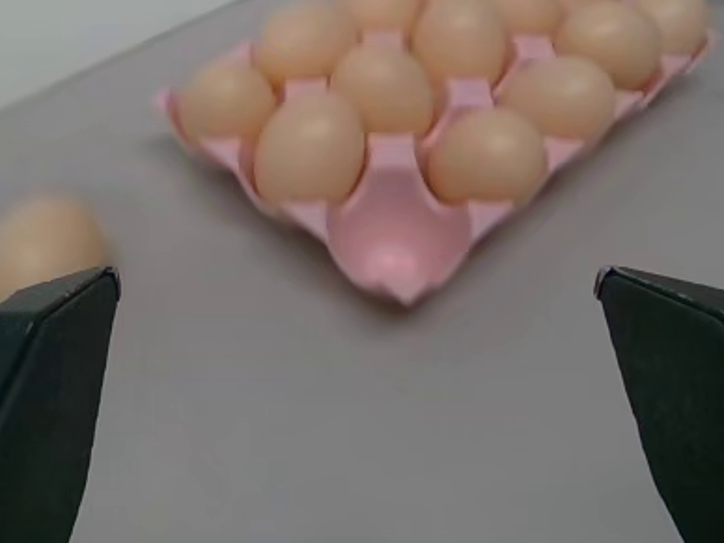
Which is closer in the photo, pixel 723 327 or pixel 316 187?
pixel 723 327

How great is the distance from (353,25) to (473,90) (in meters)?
0.06

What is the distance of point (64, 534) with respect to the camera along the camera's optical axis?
3.04 inches

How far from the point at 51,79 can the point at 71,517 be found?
0.971 feet

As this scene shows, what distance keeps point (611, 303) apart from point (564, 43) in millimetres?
229

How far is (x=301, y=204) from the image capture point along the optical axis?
250mm

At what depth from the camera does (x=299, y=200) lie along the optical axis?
0.25 metres

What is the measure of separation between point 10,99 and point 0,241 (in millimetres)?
127

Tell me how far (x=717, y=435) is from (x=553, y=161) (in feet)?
0.67

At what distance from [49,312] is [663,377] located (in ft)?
0.24

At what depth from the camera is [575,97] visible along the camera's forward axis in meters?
0.28

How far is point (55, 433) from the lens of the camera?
0.07m

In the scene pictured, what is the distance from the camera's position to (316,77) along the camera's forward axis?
0.951 ft

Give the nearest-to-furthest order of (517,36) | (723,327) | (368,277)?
(723,327) < (368,277) < (517,36)

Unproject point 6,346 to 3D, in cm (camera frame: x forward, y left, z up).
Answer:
(6.9, 3.5, -0.7)

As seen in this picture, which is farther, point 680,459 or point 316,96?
point 316,96

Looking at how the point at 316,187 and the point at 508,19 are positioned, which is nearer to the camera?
the point at 316,187

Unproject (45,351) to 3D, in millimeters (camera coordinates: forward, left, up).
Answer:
(72, 32, -8)

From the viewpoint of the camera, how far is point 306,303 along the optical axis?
25.9 centimetres

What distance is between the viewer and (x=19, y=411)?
6.5 centimetres

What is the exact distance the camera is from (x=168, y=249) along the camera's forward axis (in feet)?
0.88

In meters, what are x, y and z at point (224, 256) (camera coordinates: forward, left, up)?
(0.269, 0.051, 0.006)

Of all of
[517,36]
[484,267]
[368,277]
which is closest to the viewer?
[368,277]
